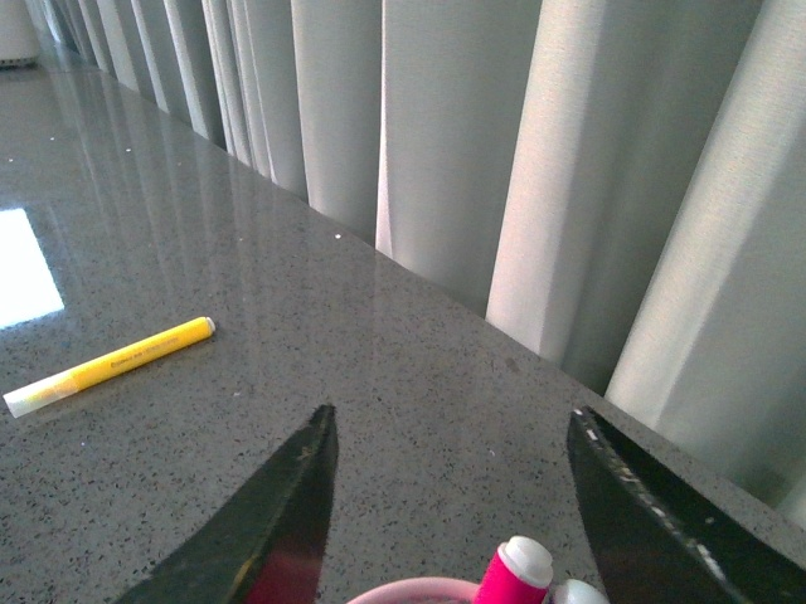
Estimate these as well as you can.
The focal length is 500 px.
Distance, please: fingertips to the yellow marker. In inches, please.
12.6 in
